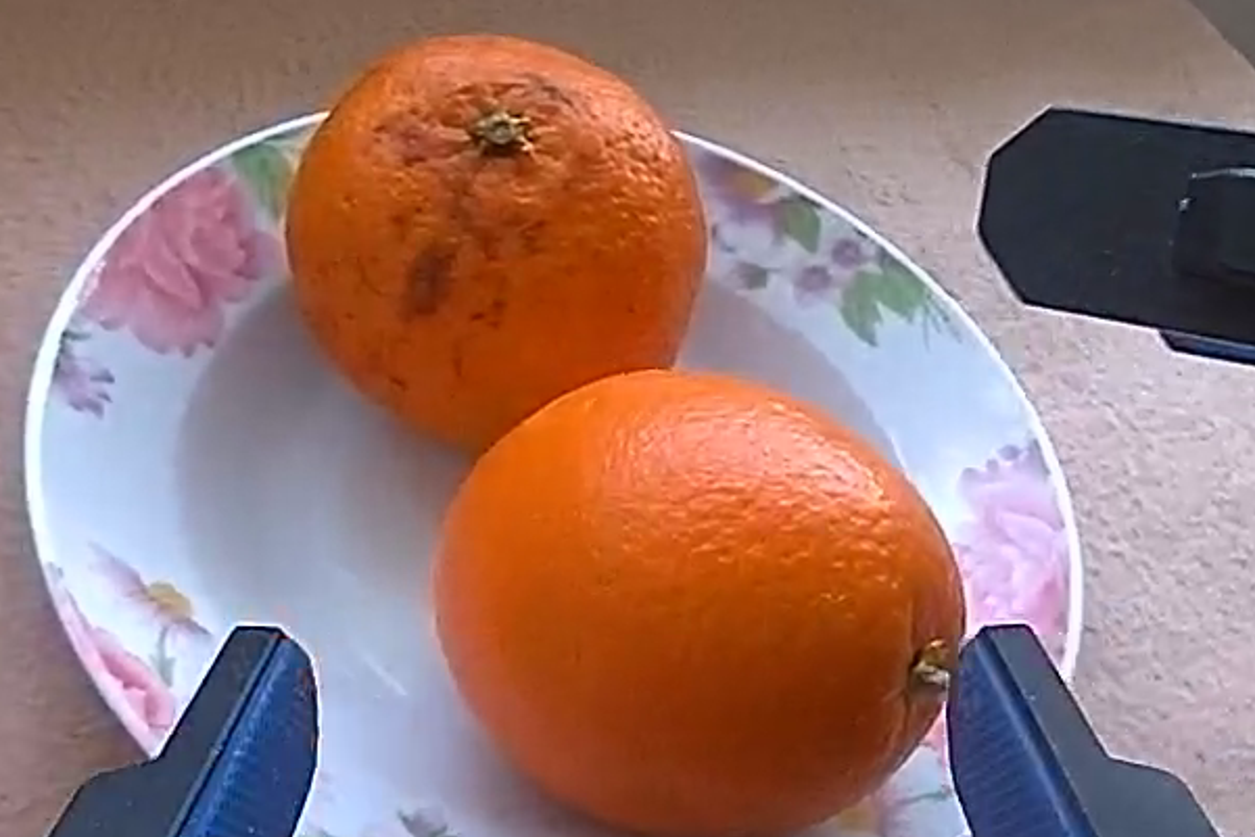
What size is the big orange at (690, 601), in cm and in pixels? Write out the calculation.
Real size ≈ 6.6 cm
Endpoints: (518, 429), (875, 786)
Size in pixels = √((875 − 518)² + (786 − 429)²) = 505 px
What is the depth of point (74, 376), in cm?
19.0
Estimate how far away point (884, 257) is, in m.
0.265
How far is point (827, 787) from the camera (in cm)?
15.3
